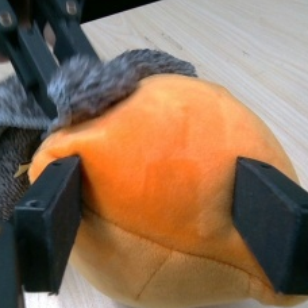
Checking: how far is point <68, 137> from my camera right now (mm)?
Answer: 95 mm
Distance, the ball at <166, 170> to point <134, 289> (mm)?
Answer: 41 mm
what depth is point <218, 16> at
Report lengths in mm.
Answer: 440 mm
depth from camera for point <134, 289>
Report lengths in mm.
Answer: 97 mm
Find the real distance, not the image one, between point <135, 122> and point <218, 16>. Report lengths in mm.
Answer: 409 mm
